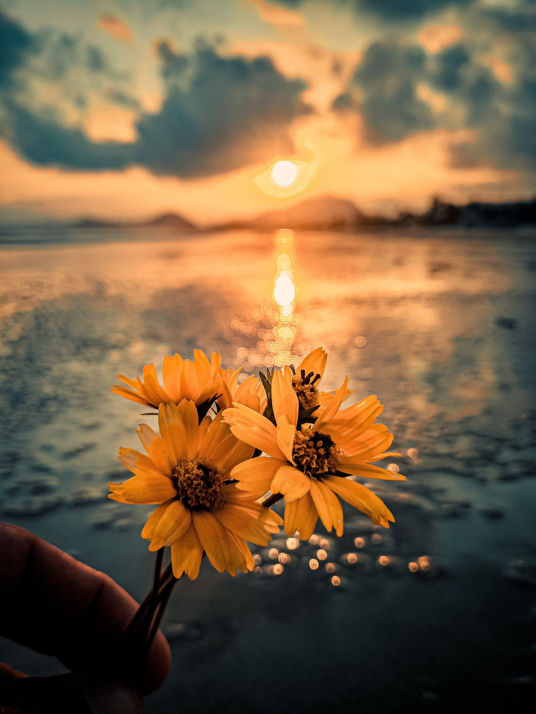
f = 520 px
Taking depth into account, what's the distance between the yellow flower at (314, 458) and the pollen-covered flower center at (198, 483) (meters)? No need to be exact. 0.02 m
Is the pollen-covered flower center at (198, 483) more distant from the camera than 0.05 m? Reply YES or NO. YES
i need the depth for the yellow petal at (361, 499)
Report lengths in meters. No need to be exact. 0.10 m
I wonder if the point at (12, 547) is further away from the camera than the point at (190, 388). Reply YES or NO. YES
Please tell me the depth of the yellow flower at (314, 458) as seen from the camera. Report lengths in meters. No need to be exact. 0.10 m
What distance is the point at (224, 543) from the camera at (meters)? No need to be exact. 0.10 m
